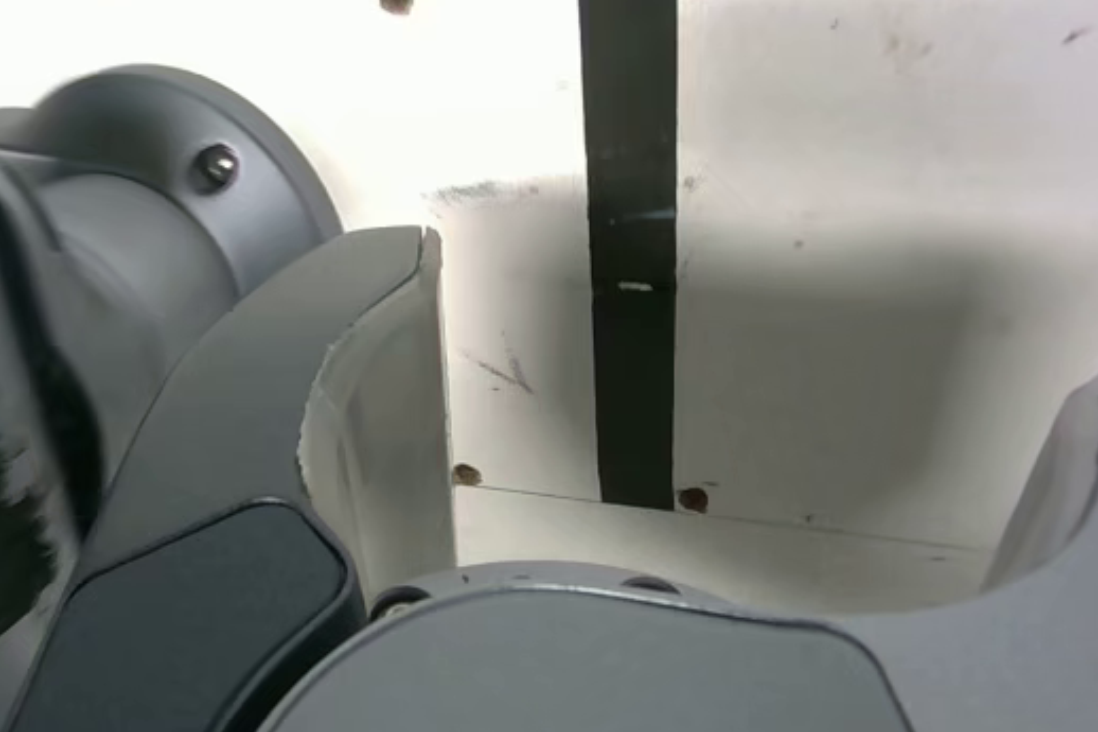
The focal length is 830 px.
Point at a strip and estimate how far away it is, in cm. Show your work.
Position in the image: (628, 208)
Opposite edges: (588, 211), (675, 211)
Size in the image = 675 - 588 = 87 px
True size ≈ 2.0 cm
Depth = focal length × true size / size in the image = 830 × 2.0 / 87 = 19.1 cm
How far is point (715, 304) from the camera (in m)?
0.195
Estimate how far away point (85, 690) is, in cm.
6.2
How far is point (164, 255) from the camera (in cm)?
19.1
